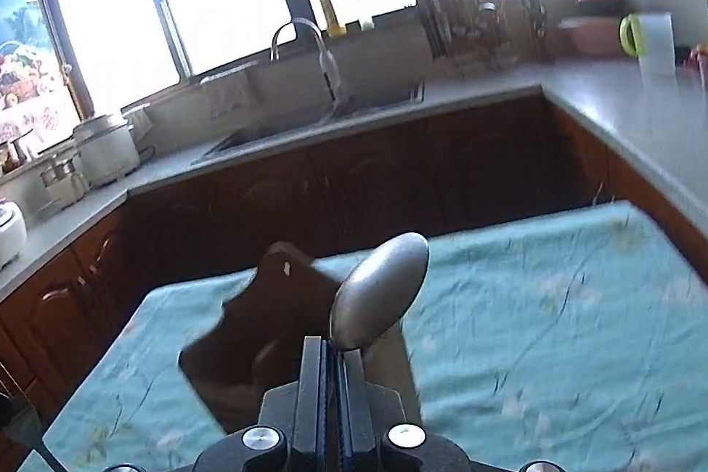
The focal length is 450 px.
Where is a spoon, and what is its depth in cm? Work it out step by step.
Pixel: (381, 291)
Edges: (330, 341), (427, 243)
Size in the image = sqrt((427 - 330)^2 + (341 - 243)^2) = 138 px
Real size: about 3.8 cm
Depth = focal length * real size / size in the image = 450 * 3.8 / 138 = 12.4 cm
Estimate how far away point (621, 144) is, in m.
0.594
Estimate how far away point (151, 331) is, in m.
0.626
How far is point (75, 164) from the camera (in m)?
1.745
